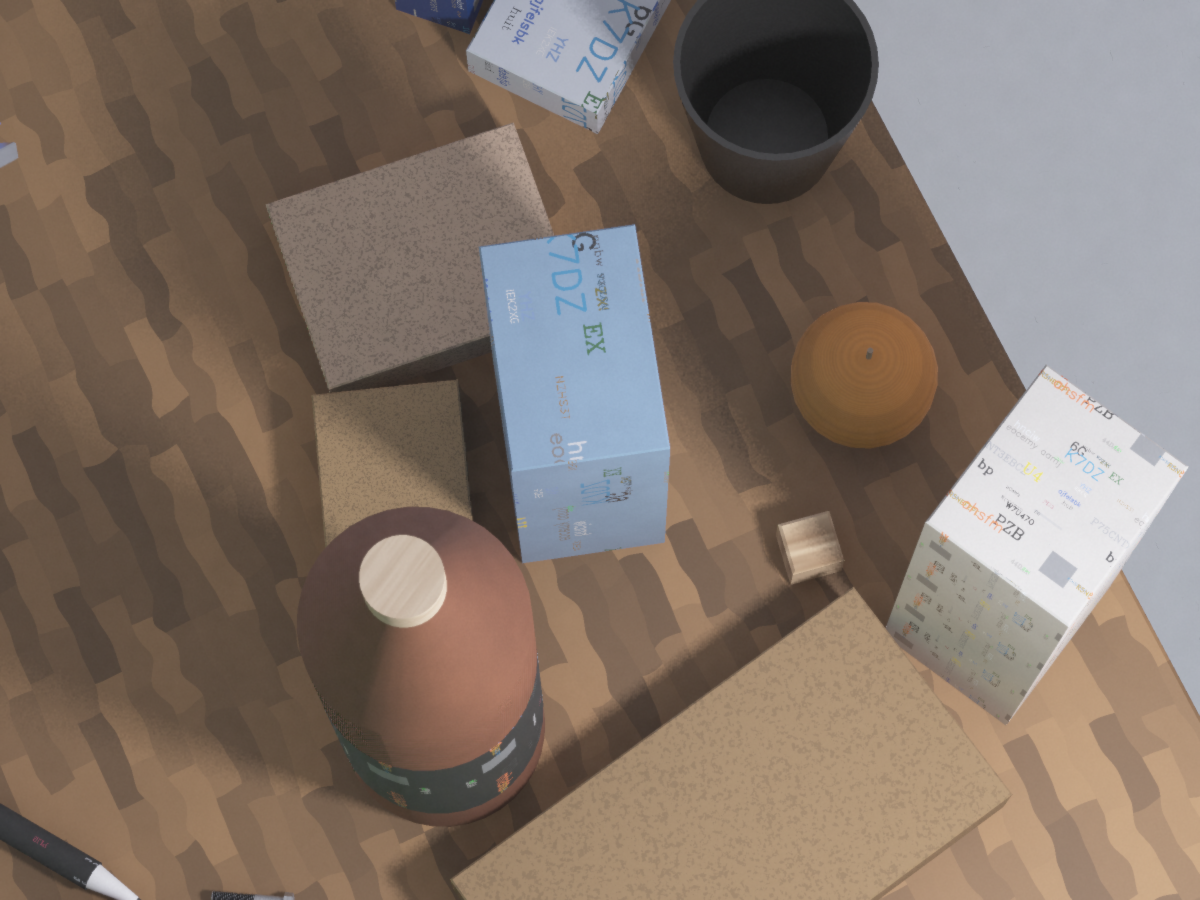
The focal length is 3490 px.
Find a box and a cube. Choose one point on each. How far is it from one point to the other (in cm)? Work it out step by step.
Box: at (406, 257), depth ≈ 155.1 cm
Cube: at (809, 547), depth ≈ 152.2 cm
Gap across the image ≈ 21.9 cm
Depth gap = 155.1 - 152.2 = 2.9 cm
Total distance = √(gap across the image² + depth gap²) = √(21.9² + 2.9²) = 22.1 cm
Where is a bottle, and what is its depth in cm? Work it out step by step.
Pixel: (426, 663)
Edges: (313, 684), (536, 650)
Span in pixels = √((536 - 313)² + (684 - 650)²) = 226 px
Real span ≈ 8.4 cm
Distance = focal length · real span / span in pixels = 3490 · 8.4 / 226 = 129.7 cm
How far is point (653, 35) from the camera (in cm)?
160.5
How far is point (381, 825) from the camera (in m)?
1.516
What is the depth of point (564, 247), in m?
1.403
